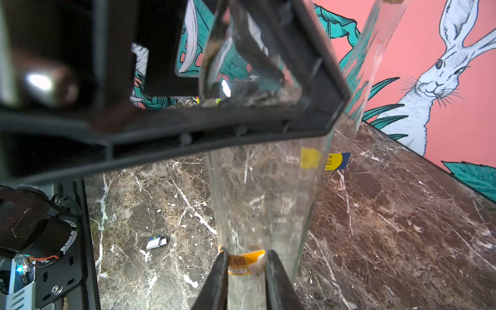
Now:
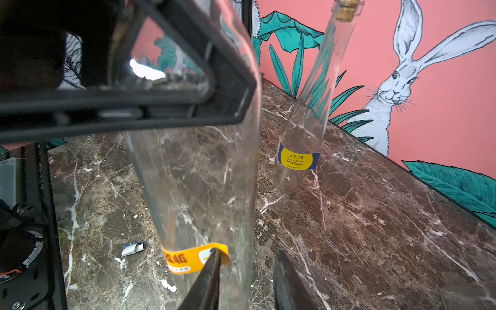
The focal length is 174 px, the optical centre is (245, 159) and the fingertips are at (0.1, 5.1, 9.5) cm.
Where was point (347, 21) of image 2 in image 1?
[397, 2]
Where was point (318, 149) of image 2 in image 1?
[348, 148]
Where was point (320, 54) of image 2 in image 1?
[358, 44]
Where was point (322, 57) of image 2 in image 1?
[360, 48]
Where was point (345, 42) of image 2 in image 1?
[391, 28]
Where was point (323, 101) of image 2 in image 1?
[354, 96]
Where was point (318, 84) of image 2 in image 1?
[349, 78]
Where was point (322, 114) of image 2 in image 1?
[352, 110]
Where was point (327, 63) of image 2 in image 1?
[363, 54]
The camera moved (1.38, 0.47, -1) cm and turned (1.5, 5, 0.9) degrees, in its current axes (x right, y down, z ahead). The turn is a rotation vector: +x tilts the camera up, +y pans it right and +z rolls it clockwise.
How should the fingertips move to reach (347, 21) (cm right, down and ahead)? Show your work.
In image 1: (397, 2)
Lens distortion: small
With the camera's turn undone = (397, 2) rotated by (-1.5, -5, -0.9) degrees = (367, 18)
Parallax in x = 367 − 347 = 20 px
Pixels from centre = 367 − 245 = 122 px
Depth = (focal length × move right − pixels from centre × move ahead) / parallax = (174 × 1.38 − 122 × (-1)) / 20 = (240.12 − (-122)) / 20 = 362.12 / 20 = 18.1 cm
Right of the camera ≈ 10.6 cm
Down from the camera ≈ -13.4 cm
From the fingertips = (right, down, depth) − fingertips = (10.6, -13.4, 18.1) − (0.1, 5.1, 9.5) = (10.5, -18.5, 8.6) cm
Between the fingers? no
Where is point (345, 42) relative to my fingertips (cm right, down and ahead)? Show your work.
In image 1: (391, 28)
Lens distortion: small
With the camera's turn undone = (391, 28) rotated by (-1.5, -5, -0.9) degrees = (363, 41)
Parallax in x = 363 − 345 = 18 px
Pixels from centre = 363 − 245 = 118 px
Depth = (focal length × move right − pixels from centre × move ahead) / parallax = (174 × 1.38 − 118 × (-1)) / 18 = (240.12 − (-118)) / 18 = 358.12 / 18 = 19.9 cm
Right of the camera ≈ 11.5 cm
Down from the camera ≈ -12.5 cm
From the fingertips = (right, down, depth) − fingertips = (11.5, -12.5, 19.9) − (0.1, 5.1, 9.5) = (11.4, -17.6, 10.4) cm
Between the fingers? no
